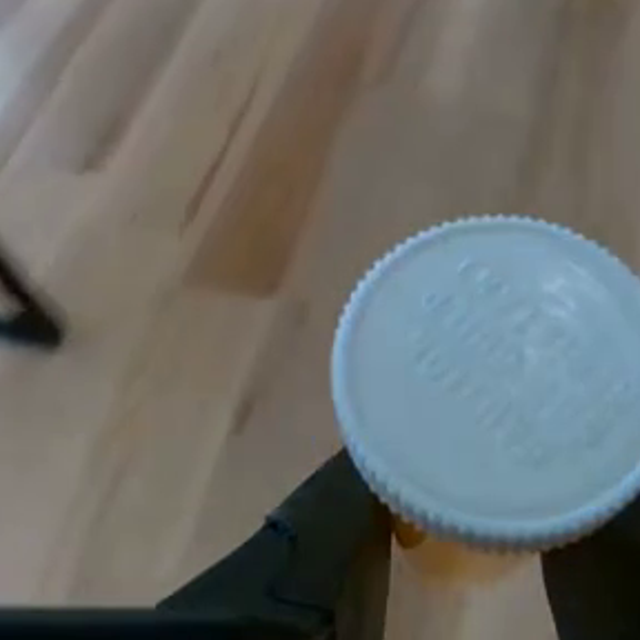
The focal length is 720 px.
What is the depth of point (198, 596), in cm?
6.1
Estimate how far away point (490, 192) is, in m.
0.292
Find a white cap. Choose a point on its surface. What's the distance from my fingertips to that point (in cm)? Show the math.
Where the fingertips would meet: at (476, 469), depth ≈ 11.0 cm
White cap: at (507, 376), depth ≈ 6.6 cm
Ahead = object depth − fingertip depth = 6.6 − 11.0 = -4.4 cm
Right of the fingertips ≈ -0.1 cm
Down from the fingertips ≈ -1.6 cm
Distance = √(ahead² + right² + down²) = √((-4.4)² + (-0.1)² + (-1.6)²) = 4.7 cm
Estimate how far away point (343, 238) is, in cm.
28.1
